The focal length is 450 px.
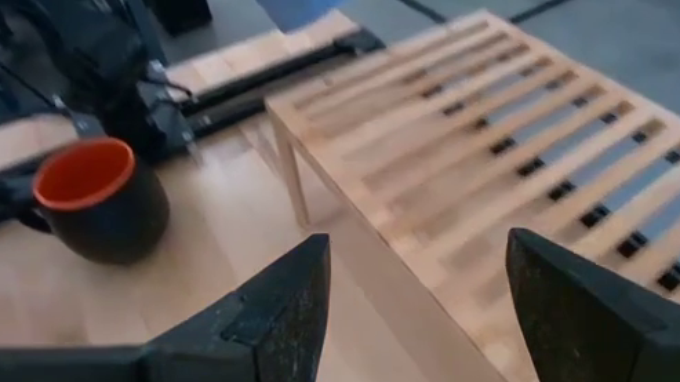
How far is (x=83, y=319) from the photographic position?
1.479ft

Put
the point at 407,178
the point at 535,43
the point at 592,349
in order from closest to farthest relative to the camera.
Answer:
the point at 592,349 < the point at 407,178 < the point at 535,43

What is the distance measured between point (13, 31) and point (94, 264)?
2269mm

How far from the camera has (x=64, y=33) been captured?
0.463 meters

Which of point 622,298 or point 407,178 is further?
point 407,178

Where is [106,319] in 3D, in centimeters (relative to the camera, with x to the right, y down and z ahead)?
(-22.3, 12.3, 44.8)

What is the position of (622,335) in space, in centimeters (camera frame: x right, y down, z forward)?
(4.1, 2.1, 6.2)

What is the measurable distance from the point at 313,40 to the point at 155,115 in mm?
287

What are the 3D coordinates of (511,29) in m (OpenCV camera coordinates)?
(0.169, -0.160, 0.426)

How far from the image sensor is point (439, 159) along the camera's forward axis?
12.45 inches

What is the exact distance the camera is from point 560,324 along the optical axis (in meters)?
0.078

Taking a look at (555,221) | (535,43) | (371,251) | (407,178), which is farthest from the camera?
(371,251)

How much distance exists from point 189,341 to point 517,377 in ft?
0.666

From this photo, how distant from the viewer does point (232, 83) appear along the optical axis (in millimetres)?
664

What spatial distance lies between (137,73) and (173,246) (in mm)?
202

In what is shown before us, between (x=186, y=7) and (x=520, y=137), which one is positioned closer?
(x=520, y=137)

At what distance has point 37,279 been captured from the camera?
0.486 meters

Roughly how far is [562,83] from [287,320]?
0.380 m

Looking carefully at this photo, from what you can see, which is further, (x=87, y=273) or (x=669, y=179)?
(x=87, y=273)

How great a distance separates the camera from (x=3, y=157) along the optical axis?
0.616 meters

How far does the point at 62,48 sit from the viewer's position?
0.469 m

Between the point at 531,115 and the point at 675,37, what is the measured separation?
2467 mm

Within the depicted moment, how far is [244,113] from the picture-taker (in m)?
0.631
